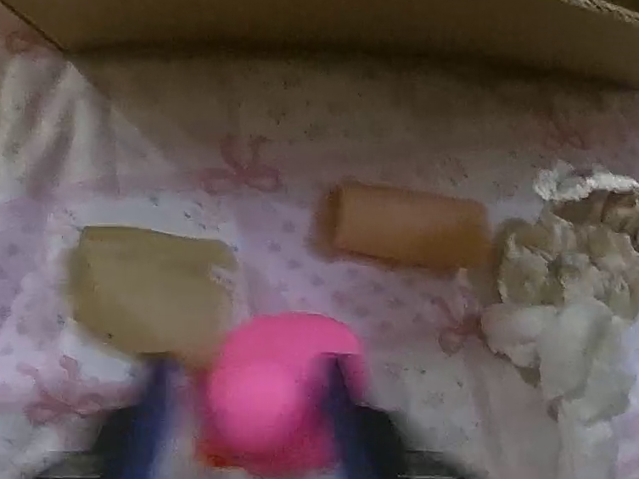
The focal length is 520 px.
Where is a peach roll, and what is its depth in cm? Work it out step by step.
Pixel: (406, 230)
Edges: (402, 267), (413, 189)
Apparent size = sqrt((413 - 402)^2 + (267 - 189)^2) = 79 px
Real size ≈ 2.6 cm
Distance from the camera = focal length * real size / apparent size = 520 * 2.6 / 79 = 17.1 cm
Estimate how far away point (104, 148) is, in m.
0.16
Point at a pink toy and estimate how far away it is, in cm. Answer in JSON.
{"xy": [275, 391], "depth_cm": 12.1}
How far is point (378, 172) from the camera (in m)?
0.17
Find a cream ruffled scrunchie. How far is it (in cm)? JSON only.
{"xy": [559, 297], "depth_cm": 14.7}
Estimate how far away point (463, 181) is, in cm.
17.3
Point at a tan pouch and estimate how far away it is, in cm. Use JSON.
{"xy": [152, 285], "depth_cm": 14.1}
